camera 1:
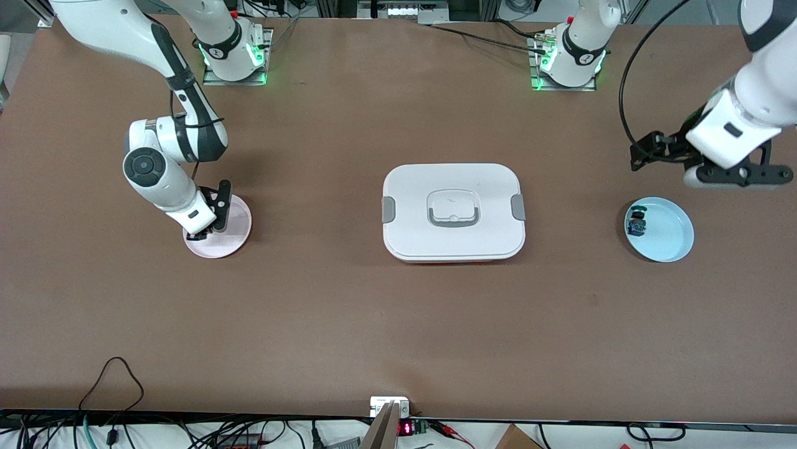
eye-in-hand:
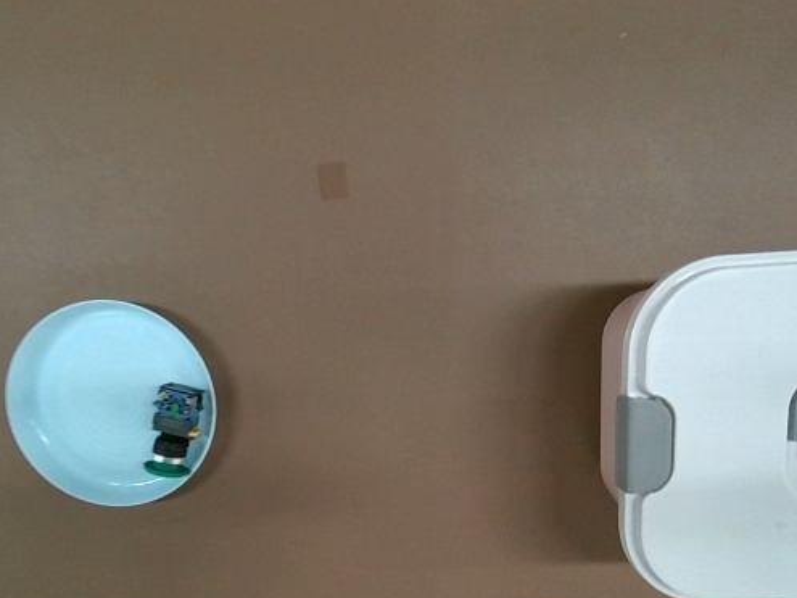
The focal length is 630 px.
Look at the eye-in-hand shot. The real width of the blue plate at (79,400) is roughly 185 millimetres.
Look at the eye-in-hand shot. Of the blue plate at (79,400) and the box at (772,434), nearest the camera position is the box.
